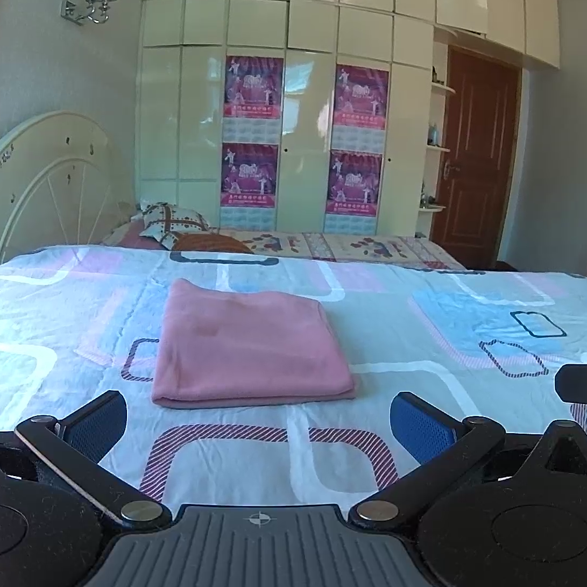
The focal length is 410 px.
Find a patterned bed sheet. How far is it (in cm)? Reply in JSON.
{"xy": [421, 334], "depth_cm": 65.0}
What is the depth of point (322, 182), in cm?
275.1
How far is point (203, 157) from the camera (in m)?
2.639
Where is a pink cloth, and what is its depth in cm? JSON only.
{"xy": [249, 342], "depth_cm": 54.4}
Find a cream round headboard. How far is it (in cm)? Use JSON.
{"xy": [34, 195], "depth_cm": 120.9}
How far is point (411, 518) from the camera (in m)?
0.060
